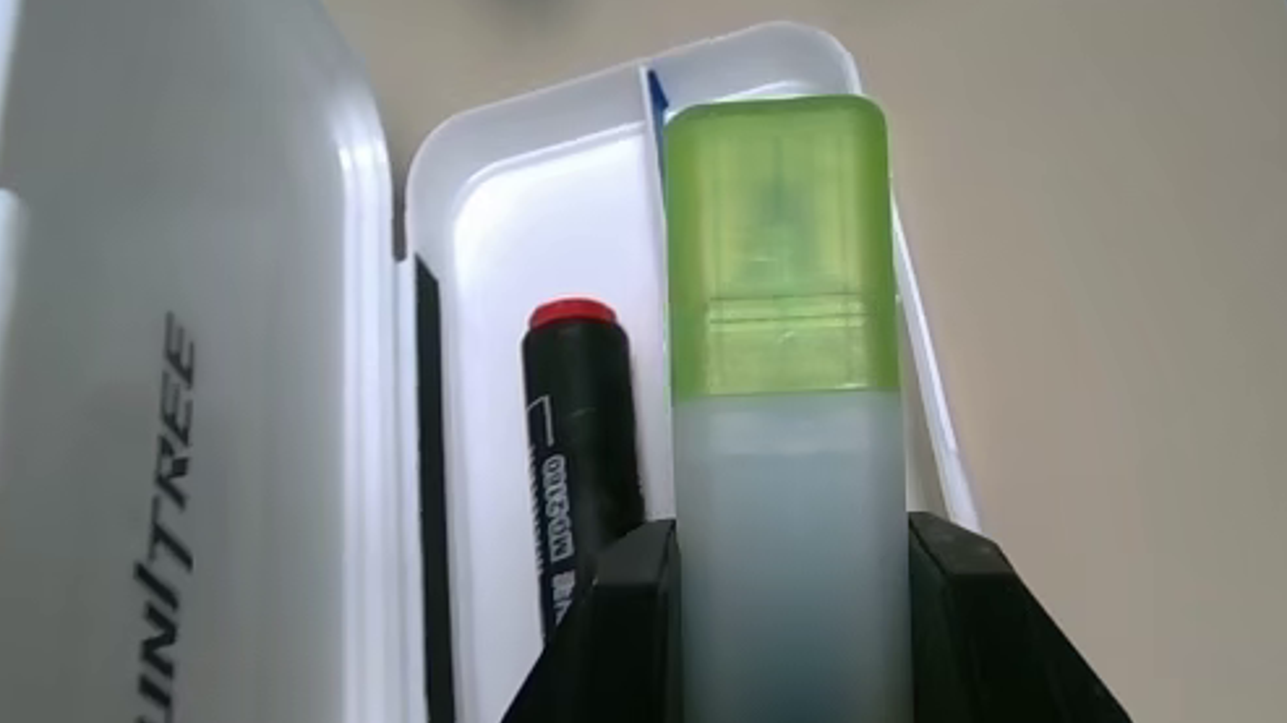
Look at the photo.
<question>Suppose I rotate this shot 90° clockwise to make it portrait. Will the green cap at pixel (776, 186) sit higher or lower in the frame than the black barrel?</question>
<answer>lower</answer>
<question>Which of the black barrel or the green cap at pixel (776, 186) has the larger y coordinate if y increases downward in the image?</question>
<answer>the black barrel</answer>
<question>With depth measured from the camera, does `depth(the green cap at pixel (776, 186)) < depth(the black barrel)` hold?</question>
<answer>yes</answer>
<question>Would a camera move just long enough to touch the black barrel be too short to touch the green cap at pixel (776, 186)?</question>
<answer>no</answer>
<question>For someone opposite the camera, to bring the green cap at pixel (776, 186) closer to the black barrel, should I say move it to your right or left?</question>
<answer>right</answer>
